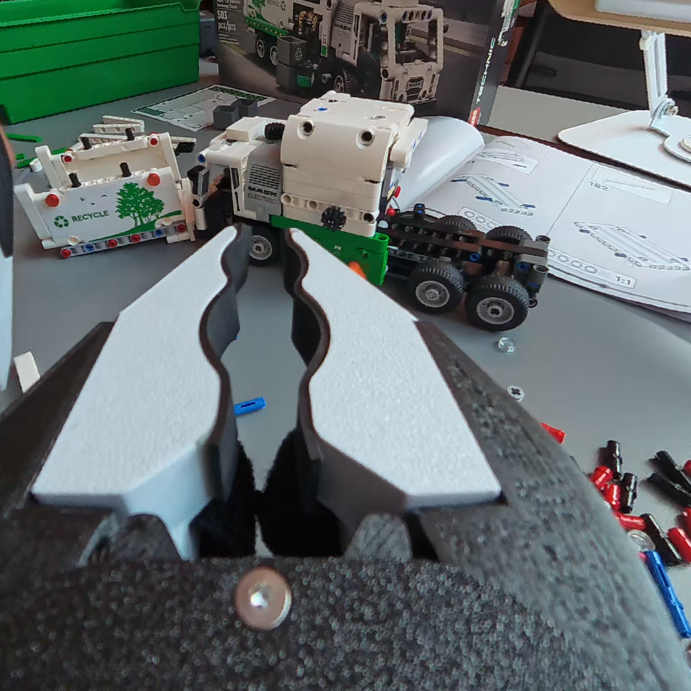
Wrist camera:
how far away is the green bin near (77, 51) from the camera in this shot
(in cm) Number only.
44.9
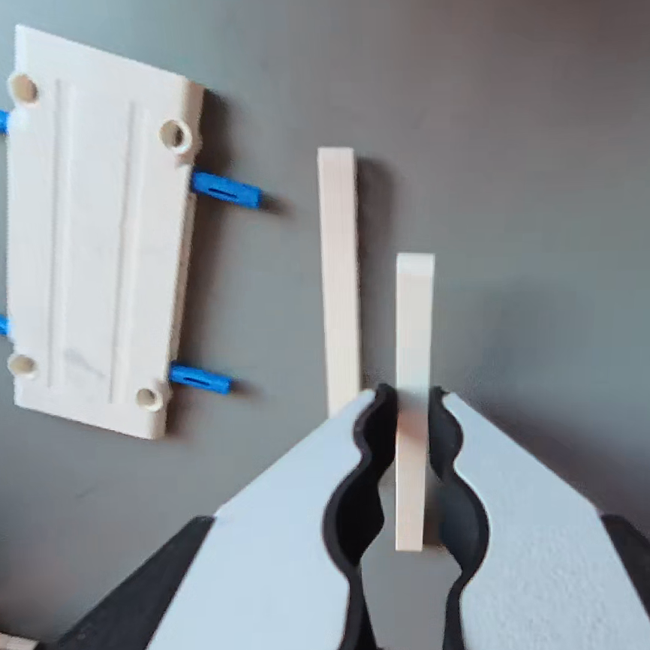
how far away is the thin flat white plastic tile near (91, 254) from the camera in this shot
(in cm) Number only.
16.5
